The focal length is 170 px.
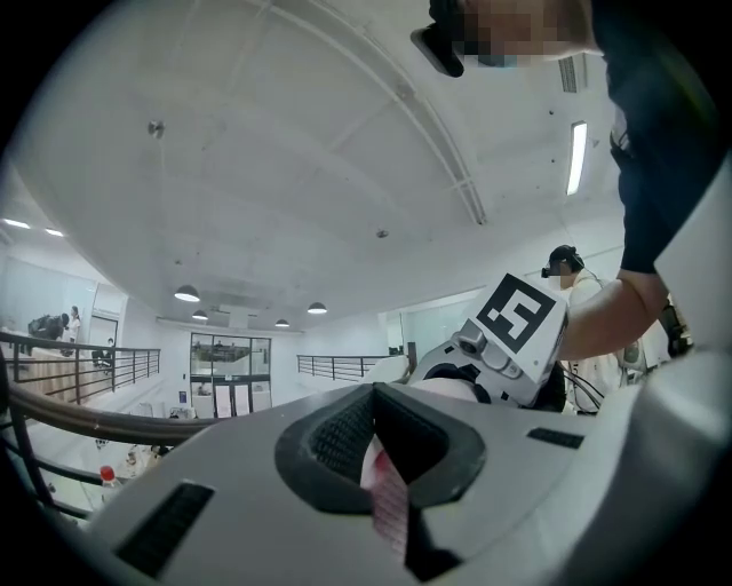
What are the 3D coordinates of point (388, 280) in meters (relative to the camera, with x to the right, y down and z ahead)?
(0.553, -0.359, 4.379)

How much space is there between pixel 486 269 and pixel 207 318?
762.0 centimetres

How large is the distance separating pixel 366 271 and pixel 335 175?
9.737ft

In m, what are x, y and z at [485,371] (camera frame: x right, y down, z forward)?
(0.120, 0.077, 0.147)

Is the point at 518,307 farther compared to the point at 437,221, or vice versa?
the point at 437,221

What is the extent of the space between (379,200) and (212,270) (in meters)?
4.926

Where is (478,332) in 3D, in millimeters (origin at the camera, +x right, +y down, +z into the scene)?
(104, 35, 143)

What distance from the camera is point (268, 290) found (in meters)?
5.433

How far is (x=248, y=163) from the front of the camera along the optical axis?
1.796 meters

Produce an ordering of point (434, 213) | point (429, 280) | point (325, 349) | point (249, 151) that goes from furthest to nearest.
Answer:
point (325, 349), point (429, 280), point (434, 213), point (249, 151)

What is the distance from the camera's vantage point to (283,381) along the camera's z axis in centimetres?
629.2

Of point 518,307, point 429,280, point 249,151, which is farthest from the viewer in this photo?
point 429,280

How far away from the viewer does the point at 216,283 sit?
4575 mm

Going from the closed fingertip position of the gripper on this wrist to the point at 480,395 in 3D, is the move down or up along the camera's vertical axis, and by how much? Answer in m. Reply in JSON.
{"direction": "down", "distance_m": 0.048}

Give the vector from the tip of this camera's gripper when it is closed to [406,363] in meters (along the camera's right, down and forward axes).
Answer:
(0.905, 1.514, 3.644)

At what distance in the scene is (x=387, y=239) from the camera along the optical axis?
391.9cm

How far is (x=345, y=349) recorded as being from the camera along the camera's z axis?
18.224ft

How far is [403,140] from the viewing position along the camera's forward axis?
1737 mm

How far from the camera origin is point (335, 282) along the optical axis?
5628 millimetres

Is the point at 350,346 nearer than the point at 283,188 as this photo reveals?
No

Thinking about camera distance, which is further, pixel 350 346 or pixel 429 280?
pixel 350 346

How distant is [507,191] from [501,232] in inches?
31.75

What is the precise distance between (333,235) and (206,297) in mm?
5163

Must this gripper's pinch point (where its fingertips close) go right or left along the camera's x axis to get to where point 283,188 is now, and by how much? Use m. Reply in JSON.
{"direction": "left", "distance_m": 1.339}

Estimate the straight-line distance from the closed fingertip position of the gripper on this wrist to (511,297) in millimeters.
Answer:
128

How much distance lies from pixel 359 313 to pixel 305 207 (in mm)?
3158

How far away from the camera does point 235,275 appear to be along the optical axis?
4.391 meters
